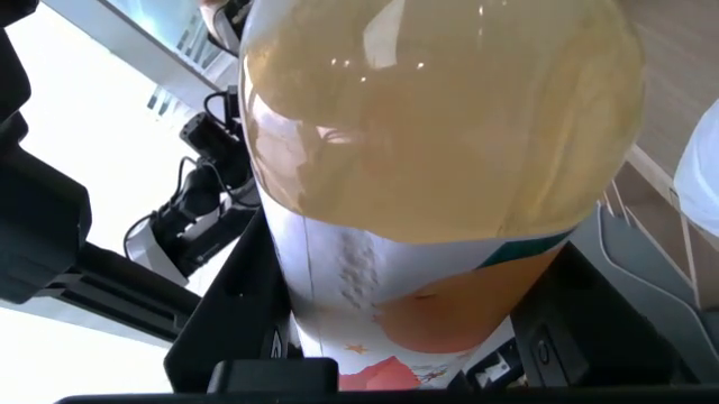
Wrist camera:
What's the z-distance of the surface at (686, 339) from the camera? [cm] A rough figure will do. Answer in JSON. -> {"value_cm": 84}
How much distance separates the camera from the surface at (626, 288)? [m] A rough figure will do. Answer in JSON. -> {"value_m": 0.97}
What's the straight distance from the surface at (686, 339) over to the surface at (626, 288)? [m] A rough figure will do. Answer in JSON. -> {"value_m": 0.16}
